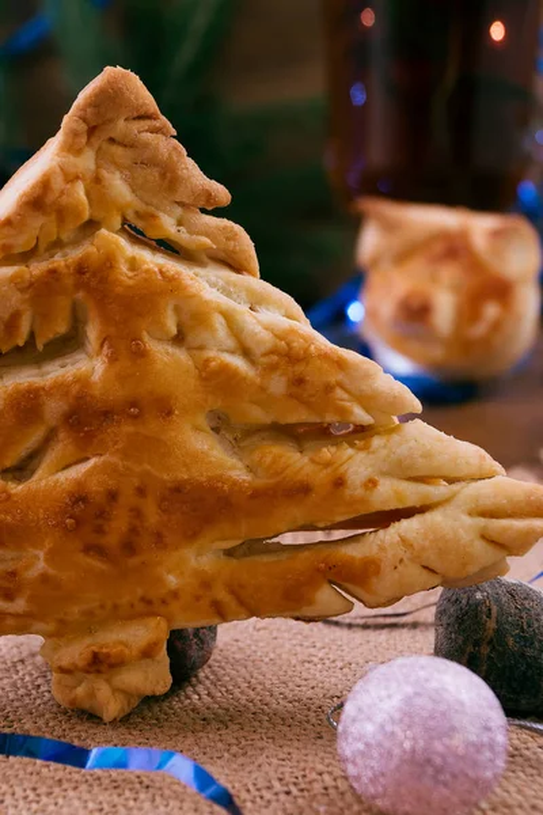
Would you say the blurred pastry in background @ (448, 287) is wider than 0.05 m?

Yes.

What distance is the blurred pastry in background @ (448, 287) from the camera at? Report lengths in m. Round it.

0.63

